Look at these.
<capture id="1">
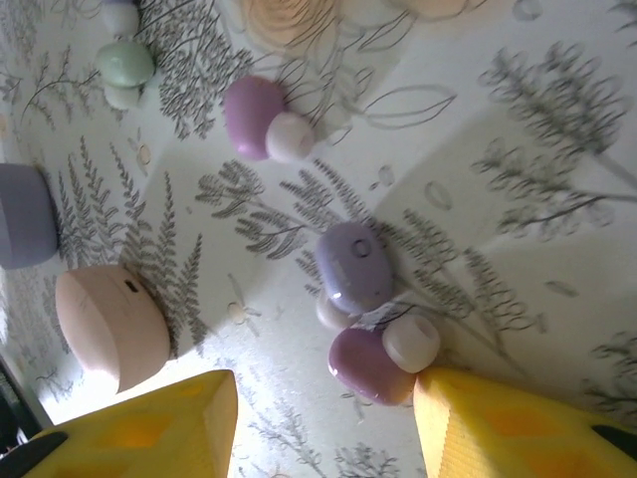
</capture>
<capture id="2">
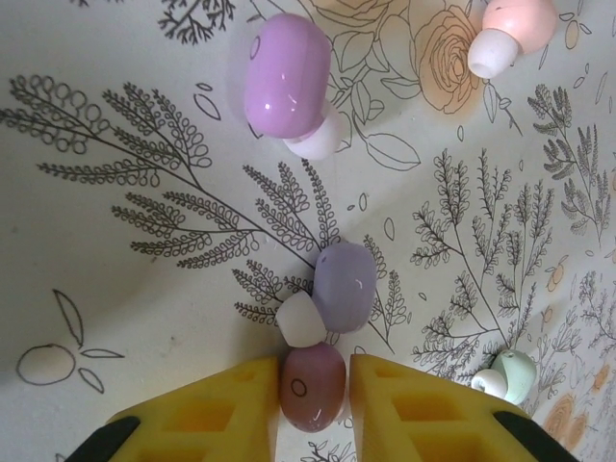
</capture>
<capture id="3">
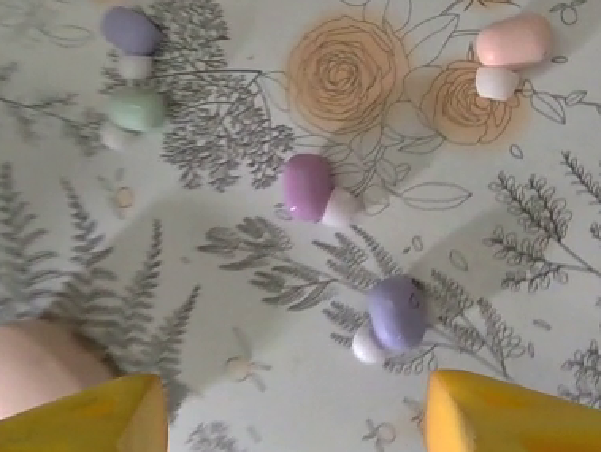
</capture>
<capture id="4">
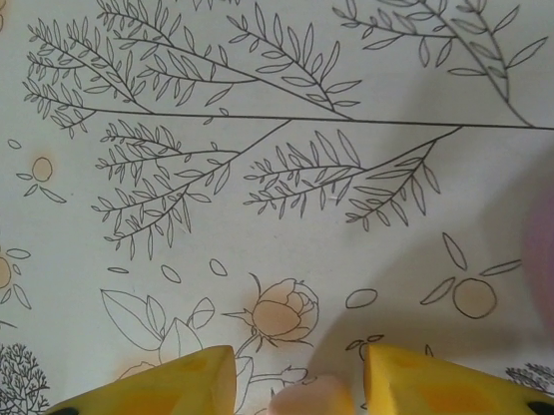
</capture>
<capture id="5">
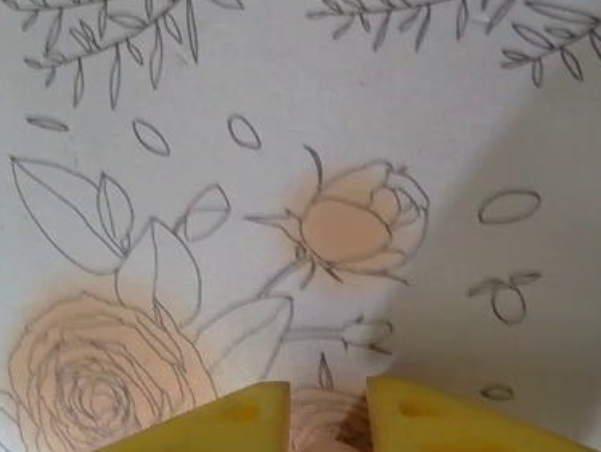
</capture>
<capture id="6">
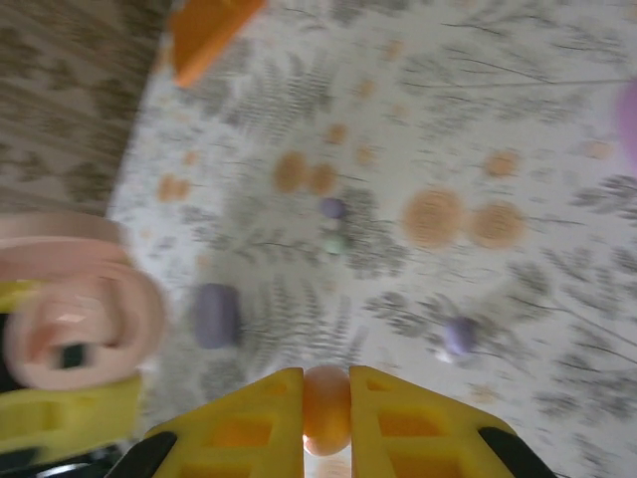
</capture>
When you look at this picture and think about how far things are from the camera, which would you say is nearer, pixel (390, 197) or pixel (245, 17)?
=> pixel (390, 197)
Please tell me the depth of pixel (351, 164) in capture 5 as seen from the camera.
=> It's 9.1 cm away.
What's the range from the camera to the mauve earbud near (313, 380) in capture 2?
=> Maybe 8.4 cm.
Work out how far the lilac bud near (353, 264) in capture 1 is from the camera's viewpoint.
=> It's roughly 8.5 cm from the lens.
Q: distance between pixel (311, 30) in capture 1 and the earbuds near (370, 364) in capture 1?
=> Estimated: 8.3 cm.
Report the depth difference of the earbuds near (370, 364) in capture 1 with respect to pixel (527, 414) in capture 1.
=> About 2.1 cm further away.
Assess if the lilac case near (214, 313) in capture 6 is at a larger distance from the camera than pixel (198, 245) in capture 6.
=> No.
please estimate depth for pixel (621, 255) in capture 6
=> Pixel (621, 255) in capture 6 sits about 19.1 cm away.
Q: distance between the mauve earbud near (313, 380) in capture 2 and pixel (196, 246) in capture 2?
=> Around 3.9 cm.
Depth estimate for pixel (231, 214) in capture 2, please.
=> That's 7.8 cm.
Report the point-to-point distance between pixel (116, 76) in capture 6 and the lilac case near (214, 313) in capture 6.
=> It's about 49.2 cm.
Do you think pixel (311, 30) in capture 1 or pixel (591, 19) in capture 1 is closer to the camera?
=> Pixel (591, 19) in capture 1 is closer to the camera.
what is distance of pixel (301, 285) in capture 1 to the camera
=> The depth is 11.3 cm.
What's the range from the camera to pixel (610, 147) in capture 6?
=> Close to 20.3 cm.
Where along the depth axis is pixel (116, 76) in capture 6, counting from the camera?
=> Depth: 62.2 cm.
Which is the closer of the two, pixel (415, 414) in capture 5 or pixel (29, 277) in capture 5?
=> Closer: pixel (415, 414) in capture 5
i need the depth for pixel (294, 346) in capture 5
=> It's 10.0 cm away.
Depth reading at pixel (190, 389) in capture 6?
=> 38.5 cm.
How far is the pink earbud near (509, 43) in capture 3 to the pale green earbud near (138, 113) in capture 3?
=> My estimate is 12.2 cm.
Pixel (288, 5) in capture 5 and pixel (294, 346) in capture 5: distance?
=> They're about 5.2 cm apart.
